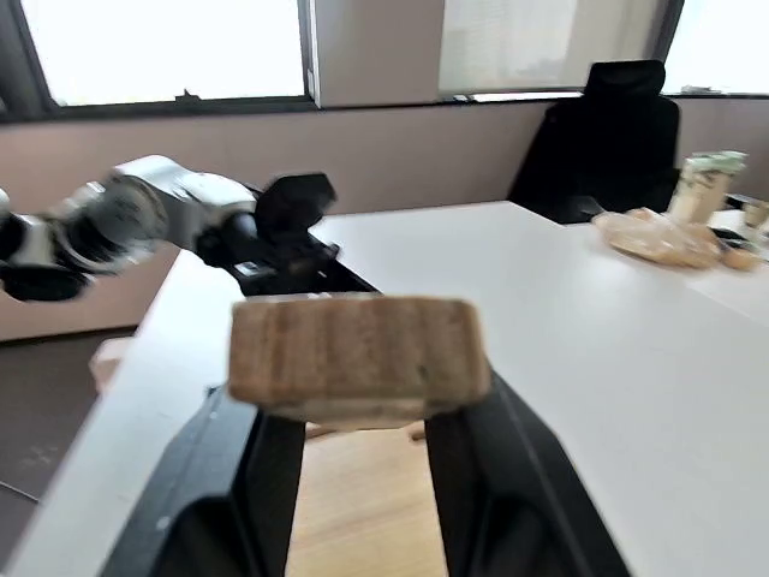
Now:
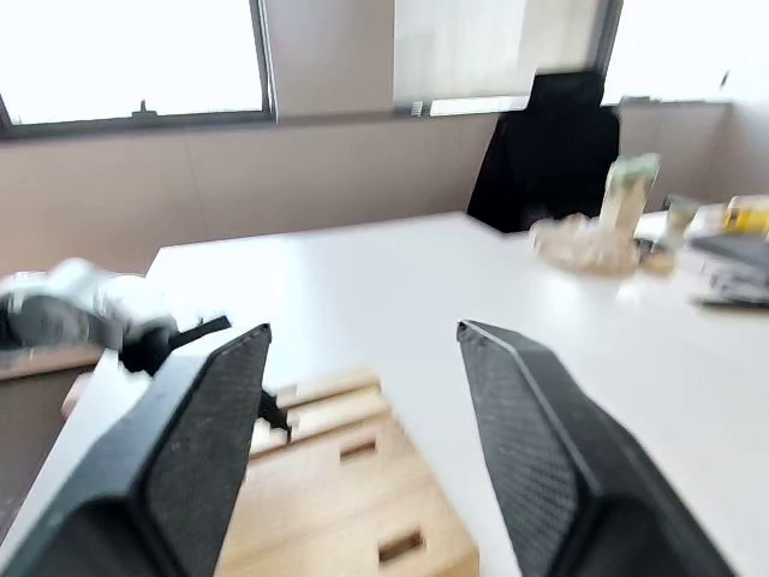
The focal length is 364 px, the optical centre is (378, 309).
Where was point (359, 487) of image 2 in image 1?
hidden
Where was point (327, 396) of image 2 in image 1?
hidden
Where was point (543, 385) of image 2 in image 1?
on the gripper
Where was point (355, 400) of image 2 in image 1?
hidden
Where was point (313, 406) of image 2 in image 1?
hidden
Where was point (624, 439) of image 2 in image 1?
on the gripper
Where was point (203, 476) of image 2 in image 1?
on the gripper
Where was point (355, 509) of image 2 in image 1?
hidden
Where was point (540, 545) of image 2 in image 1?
on the gripper
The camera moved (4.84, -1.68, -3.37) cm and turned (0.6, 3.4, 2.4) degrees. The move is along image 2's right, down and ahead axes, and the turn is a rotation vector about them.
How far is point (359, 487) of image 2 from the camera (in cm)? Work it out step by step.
Same point in image 1: hidden, so can't triangulate
Depth by eye ≈ 28.9 cm
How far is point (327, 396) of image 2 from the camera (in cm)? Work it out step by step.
Same point in image 1: hidden, so can't triangulate
Depth by eye ≈ 38.8 cm
